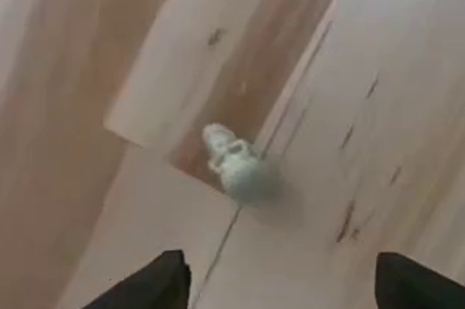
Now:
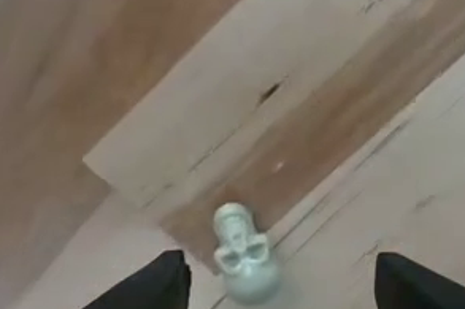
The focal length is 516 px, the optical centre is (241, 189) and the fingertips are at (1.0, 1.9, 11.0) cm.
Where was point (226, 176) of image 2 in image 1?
[205, 107]
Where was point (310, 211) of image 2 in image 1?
[280, 116]
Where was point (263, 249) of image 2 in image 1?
[242, 148]
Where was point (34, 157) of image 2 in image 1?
[72, 134]
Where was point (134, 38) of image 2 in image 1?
[112, 37]
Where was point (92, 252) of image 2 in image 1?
[127, 195]
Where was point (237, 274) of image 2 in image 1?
[224, 170]
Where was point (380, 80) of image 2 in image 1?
[294, 2]
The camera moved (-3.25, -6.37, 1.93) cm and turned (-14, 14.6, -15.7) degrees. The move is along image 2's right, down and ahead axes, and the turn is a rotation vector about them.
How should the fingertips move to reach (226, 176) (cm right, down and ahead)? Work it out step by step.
Match in image 1: (205, 107)
Lens distortion: small
Corrected for the turn = (205, 107) rotated by (14, -14.6, 15.7) degrees = (106, -64)
Parallax in y = -64 − 176 = -240 px
Pixels from centre = -64 − 189 = -253 px
Depth = (focal length × move down − pixels from centre × move ahead) ÷ parallax = (516 × (-6.37) − (-253) × 1.93) ÷ (-240) = (-3286.92 − (-488.29)) ÷ (-240) = -2798.63 ÷ (-240) = 11.7 cm
Right of the camera = (x − centre x) × depth ÷ focal length = (226 − 241) × 11.7 ÷ 516 = -0.3 cm
Down from the camera = (y − centre y) × depth ÷ focal length = (176 − 189) × 11.7 ÷ 516 = -0.3 cm
Offset = (right, down, depth) − fingertips = (-0.3, -0.3, 11.7) − (1.0, 1.9, 11.0) = (-1.3, -2.2, 0.7) cm
Between the fingers? no
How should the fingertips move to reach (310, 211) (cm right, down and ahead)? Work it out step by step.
Match in image 1: (280, 116)
Lens distortion: small
Corrected for the turn = (280, 116) rotated by (14, -14.6, 15.7) degrees = (185, -24)
Parallax in y = -24 − 211 = -235 px
Pixels from centre = -24 − 189 = -213 px
Depth = (focal length × move down − pixels from centre × move ahead) ÷ parallax = (516 × (-6.37) − (-213) × 1.93) ÷ (-235) = (-3286.92 − (-411.09)) ÷ (-235) = -2875.83 ÷ (-235) = 12.2 cm
Right of the camera = (x − centre x) × depth ÷ focal length = (310 − 241) × 12.2 ÷ 516 = 1.6 cm
Down from the camera = (y − centre y) × depth ÷ focal length = (211 − 189) × 12.2 ÷ 516 = 0.5 cm
Offset = (right, down, depth) − fingertips = (1.6, 0.5, 12.2) − (1.0, 1.9, 11.0) = (0.6, -1.4, 1.2) cm
Between the fingers? no
